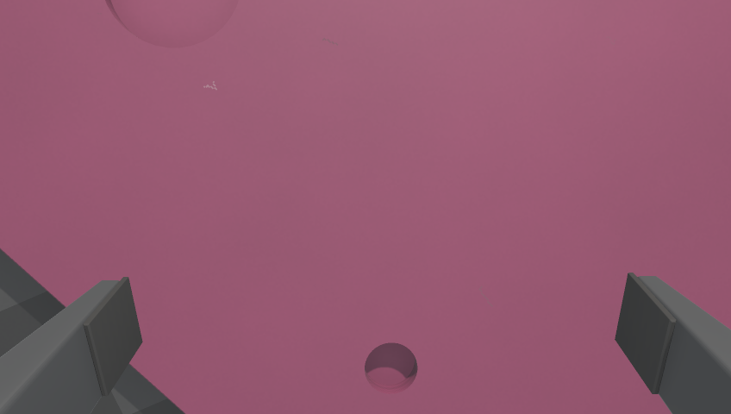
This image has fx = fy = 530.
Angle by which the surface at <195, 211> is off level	0 deg
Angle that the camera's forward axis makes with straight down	6 deg
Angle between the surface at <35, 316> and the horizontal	0 deg
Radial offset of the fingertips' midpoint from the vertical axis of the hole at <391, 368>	1in
